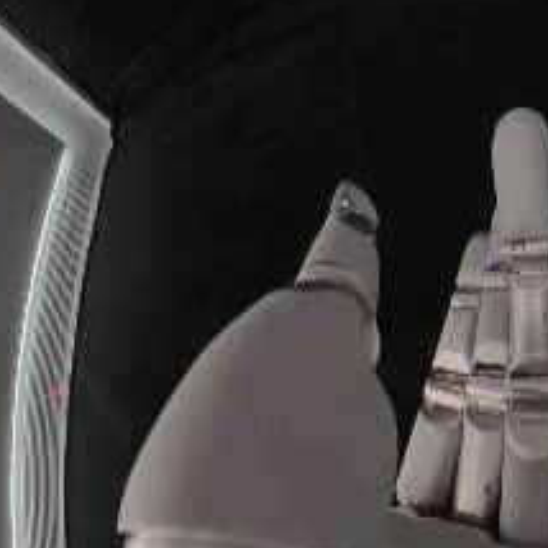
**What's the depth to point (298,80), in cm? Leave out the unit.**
108.1

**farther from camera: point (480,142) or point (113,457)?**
point (113,457)

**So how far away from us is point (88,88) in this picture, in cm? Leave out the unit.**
175.6

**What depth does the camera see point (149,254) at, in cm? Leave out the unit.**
128.6

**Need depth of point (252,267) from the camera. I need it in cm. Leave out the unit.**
97.0

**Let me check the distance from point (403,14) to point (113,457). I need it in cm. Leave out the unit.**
147.8

